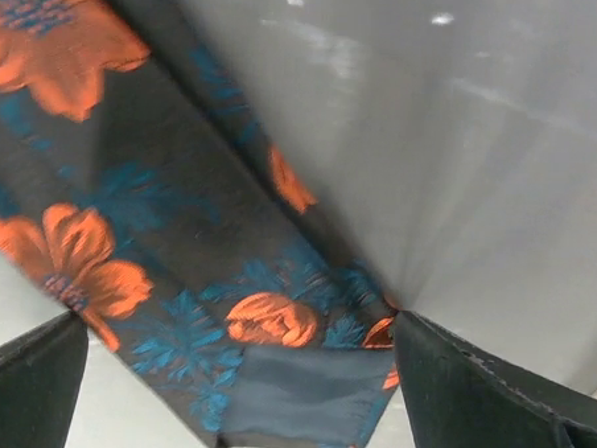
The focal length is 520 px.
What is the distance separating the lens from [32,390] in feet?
0.340

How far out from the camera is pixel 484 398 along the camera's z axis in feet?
0.311

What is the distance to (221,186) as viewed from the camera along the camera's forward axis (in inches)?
4.86

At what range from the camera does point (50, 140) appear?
0.114 meters

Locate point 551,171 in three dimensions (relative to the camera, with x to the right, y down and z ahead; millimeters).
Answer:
(61, -13, 132)

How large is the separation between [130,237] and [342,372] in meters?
0.078

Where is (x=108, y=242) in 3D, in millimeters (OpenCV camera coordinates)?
(-49, 5, 130)

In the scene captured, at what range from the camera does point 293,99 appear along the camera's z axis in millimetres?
116

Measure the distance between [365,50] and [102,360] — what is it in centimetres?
11.6

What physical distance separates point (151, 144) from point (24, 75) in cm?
3.0

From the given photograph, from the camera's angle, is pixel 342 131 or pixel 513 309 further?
pixel 513 309

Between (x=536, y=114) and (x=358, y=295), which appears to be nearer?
(x=536, y=114)

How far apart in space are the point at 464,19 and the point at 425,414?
0.088 metres

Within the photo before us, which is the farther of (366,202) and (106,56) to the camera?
(366,202)

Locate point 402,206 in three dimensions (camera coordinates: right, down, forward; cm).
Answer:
(2.6, -0.4, 13.4)

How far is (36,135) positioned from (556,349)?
16.3 cm

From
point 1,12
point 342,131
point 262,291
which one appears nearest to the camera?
point 1,12

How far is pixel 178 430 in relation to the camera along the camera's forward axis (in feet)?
0.579

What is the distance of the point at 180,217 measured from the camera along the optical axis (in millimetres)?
127

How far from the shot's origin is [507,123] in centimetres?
12.4

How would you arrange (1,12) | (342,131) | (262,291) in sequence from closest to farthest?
(1,12) < (342,131) < (262,291)

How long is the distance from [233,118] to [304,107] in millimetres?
16

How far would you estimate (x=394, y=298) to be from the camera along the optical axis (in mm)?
151
